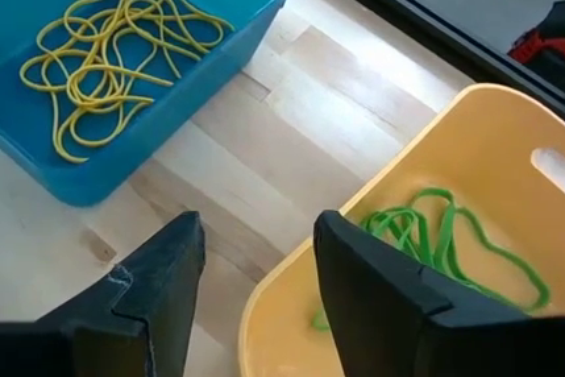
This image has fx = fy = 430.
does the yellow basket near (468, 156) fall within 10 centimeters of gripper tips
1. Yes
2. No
2. No
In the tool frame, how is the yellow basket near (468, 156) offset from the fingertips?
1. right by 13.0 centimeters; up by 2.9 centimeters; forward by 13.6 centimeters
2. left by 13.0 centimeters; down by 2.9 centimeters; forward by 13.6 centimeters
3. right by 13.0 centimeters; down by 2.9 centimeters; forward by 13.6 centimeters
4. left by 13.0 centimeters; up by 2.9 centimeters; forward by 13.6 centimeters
3. right by 13.0 centimeters; down by 2.9 centimeters; forward by 13.6 centimeters
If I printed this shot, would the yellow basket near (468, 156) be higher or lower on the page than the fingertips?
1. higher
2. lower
1. higher
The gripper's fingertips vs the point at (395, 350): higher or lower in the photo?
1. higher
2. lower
1. higher
